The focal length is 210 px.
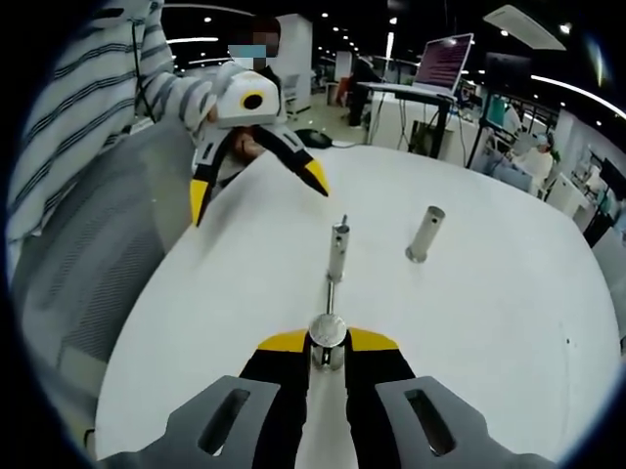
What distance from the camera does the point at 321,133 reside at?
469mm

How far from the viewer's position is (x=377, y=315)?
0.570ft

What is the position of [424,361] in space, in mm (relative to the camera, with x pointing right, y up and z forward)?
(86, -104, 139)

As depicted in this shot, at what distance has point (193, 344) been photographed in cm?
14.1

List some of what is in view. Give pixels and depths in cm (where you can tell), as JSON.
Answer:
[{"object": "screen", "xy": [446, 61]}, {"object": "bench", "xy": [489, 293], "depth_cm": 18.2}]

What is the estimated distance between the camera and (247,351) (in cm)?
14.5

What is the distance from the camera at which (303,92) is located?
3.524 meters

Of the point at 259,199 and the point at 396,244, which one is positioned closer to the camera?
the point at 396,244

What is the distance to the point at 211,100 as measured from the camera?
217mm

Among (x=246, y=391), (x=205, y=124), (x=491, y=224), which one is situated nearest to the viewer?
(x=246, y=391)

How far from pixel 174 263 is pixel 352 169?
332mm

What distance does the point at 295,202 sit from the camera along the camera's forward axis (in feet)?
0.953

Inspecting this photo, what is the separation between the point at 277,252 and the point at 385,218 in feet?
0.493

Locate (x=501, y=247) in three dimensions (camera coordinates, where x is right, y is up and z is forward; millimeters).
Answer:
(281, -14, 238)

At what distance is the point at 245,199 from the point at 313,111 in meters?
4.412

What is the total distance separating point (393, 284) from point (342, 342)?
11.1 cm

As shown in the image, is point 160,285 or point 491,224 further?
point 491,224

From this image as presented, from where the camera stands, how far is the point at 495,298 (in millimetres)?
177
